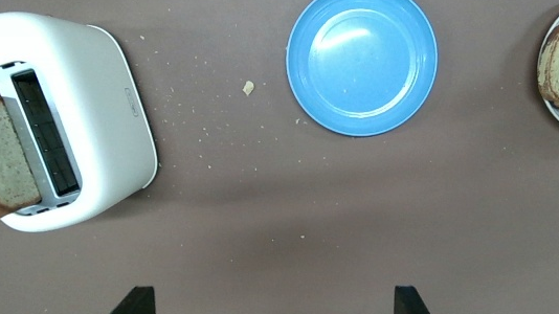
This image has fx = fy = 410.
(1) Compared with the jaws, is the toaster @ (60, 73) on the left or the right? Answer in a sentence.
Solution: With respect to the fingers, the toaster @ (60, 73) is located on the left.
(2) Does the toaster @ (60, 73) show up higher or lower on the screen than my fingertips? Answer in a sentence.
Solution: In the frame, the toaster @ (60, 73) appears higher than the fingertips.
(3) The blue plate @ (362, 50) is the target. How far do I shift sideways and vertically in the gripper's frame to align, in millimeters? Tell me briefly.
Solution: Move 91mm right and 150mm up.
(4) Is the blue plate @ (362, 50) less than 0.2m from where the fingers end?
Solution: Nope
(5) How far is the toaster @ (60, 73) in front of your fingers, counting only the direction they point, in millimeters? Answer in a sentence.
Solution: Only counting the approach direction, the toaster @ (60, 73) is forward of the fingertip plane by 242mm.
